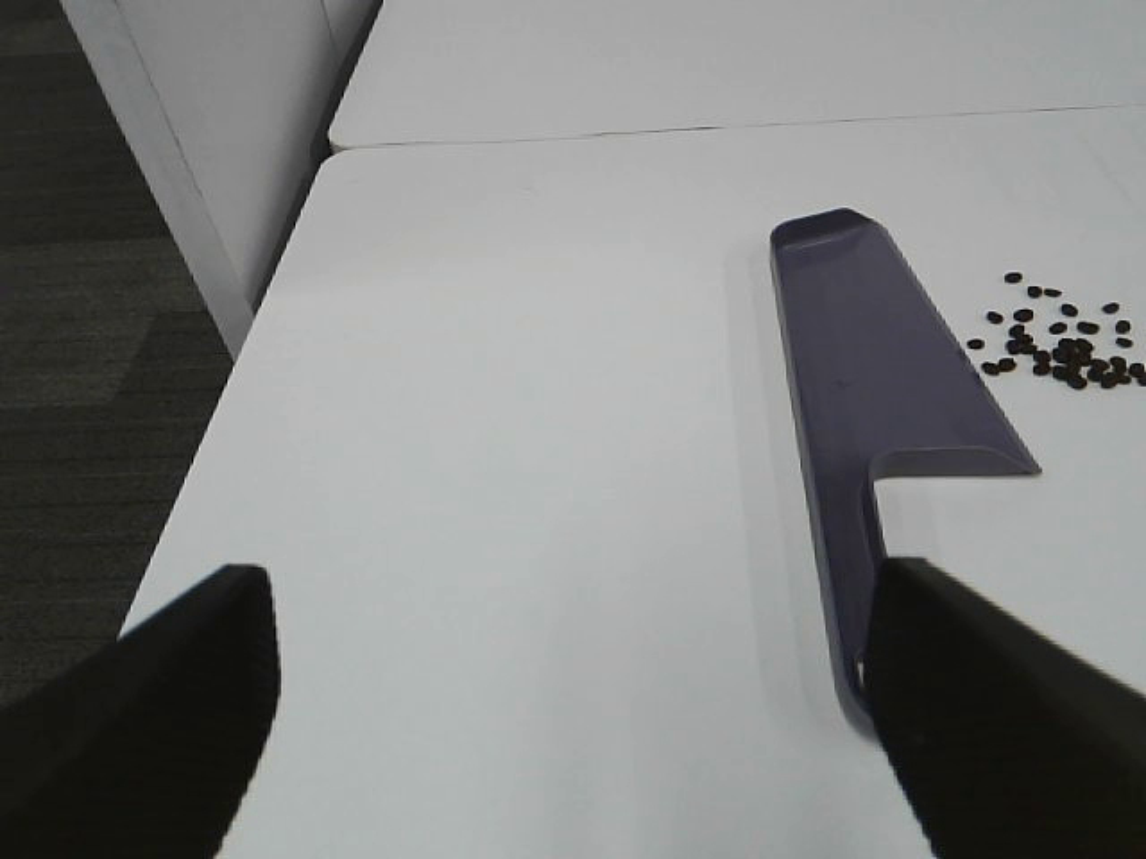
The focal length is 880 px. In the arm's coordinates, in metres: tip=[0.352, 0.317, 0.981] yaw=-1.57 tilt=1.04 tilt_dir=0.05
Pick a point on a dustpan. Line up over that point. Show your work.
Dustpan: pixel (878, 383)
Spot straight below the gripper: below the picture
Gap right in the picture: about 0.154 m
Gap up in the picture: about 0.255 m
Picture right, in the arm's axes = (cos(yaw), sin(yaw)) = (cos(-1.57), sin(-1.57)) = (0.001, -1.000)
Picture up, in the arm's axes = (-sin(yaw), cos(yaw)) = (1.000, 0.001)
Move = gap right * picture right + gap up * picture up = 0.154 * (0.001, -1.000) + 0.255 * (1.000, 0.001) = (0.255, -0.154) m
New position = tip + move = (0.352, 0.317) + (0.255, -0.154) = (0.607, 0.163) m
Length of the move = sqrt(0.255^2 + (-0.154)^2) = 0.298 m
Lined up before moving (within 0.02 m)? 0.298 >= 0.02, so no
